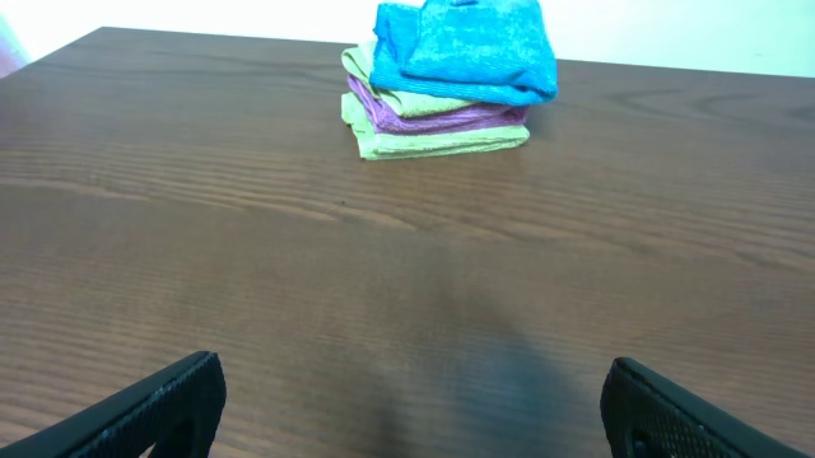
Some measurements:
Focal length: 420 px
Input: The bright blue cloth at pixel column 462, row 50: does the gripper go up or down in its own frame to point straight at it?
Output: up
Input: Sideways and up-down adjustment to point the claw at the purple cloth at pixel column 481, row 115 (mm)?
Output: right 62, up 3
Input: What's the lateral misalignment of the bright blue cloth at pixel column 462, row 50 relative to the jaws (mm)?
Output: right 42
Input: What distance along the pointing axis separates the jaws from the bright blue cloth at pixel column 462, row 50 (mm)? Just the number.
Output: 286
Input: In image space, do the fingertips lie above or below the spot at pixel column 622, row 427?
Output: above
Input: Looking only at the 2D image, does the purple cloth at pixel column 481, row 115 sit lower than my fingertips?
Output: no
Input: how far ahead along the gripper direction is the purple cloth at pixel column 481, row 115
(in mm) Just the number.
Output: 297
